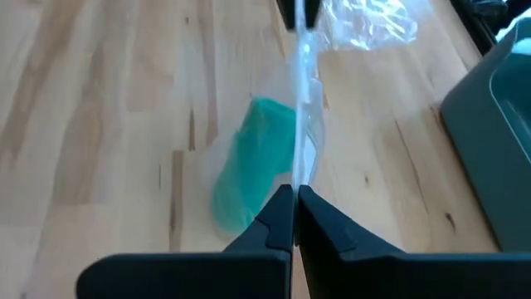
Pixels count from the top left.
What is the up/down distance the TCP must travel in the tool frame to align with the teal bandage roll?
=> Nudge it 72 mm down.
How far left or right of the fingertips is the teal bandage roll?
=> 42 mm left, approximately.
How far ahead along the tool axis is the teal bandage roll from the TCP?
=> The teal bandage roll is 105 mm ahead.
